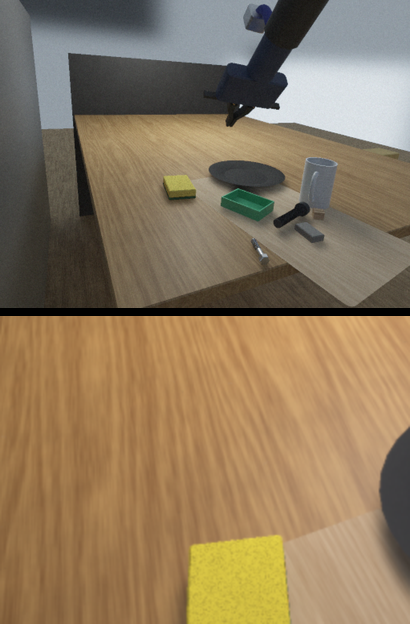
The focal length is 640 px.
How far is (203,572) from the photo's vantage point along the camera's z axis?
439 mm

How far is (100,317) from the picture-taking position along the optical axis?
2.538ft

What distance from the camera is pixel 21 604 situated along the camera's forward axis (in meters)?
0.482

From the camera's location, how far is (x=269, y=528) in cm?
48.9

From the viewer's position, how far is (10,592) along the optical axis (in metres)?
0.493

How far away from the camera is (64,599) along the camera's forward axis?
1.566 ft
